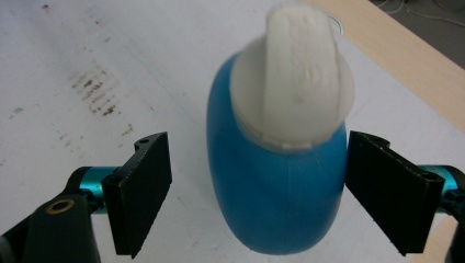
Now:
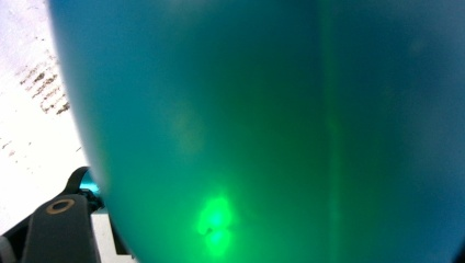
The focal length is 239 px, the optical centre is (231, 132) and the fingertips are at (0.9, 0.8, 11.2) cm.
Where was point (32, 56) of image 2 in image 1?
[82, 64]
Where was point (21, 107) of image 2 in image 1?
[73, 107]
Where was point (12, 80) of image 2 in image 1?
[65, 83]
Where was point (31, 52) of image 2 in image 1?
[81, 60]
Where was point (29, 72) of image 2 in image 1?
[79, 78]
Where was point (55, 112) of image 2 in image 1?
[101, 114]
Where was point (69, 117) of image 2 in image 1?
[113, 119]
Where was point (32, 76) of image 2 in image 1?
[82, 81]
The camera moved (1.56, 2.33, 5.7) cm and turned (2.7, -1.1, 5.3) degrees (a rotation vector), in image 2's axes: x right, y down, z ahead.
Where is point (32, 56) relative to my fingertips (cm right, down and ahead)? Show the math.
In image 1: (82, 64)
Lens distortion: small
With the camera's turn undone = (82, 64) rotated by (-2.7, 1.1, -5.3) degrees = (85, 90)
Shift in x = 85 - 32 = 53 px
Pixels from centre = 85 - 231 = -146 px
Depth = (focal length · move right - pixels from centre · move ahead) / shift = (239 · 1.56 - (-146) · 5.7) / 53 = (372.84 - (-832.2)) / 53 = 1205.04 / 53 = 22.7 cm
Right of the camera ≈ -19.2 cm
Down from the camera ≈ -7.3 cm
Offset = (right, down, depth) - fingertips = (-19.2, -7.3, 22.7) - (0.9, 0.8, 11.2) = (-20.1, -8.1, 11.5) cm
Between the fingers? no
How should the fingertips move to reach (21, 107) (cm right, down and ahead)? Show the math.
In image 1: (73, 107)
Lens distortion: small
With the camera's turn undone = (73, 107) rotated by (-2.7, 1.1, -5.3) degrees = (79, 133)
Shift in x = 79 - 21 = 58 px
Pixels from centre = 79 - 231 = -152 px
Depth = (focal length · move right - pixels from centre · move ahead) / shift = (239 · 1.56 - (-152) · 5.7) / 58 = (372.84 - (-866.4)) / 58 = 1239.24 / 58 = 21.4 cm
Right of the camera ≈ -19.0 cm
Down from the camera ≈ -2.2 cm
Offset = (right, down, depth) - fingertips = (-19.0, -2.2, 21.4) - (0.9, 0.8, 11.2) = (-19.9, -3.0, 10.2) cm
Between the fingers? no
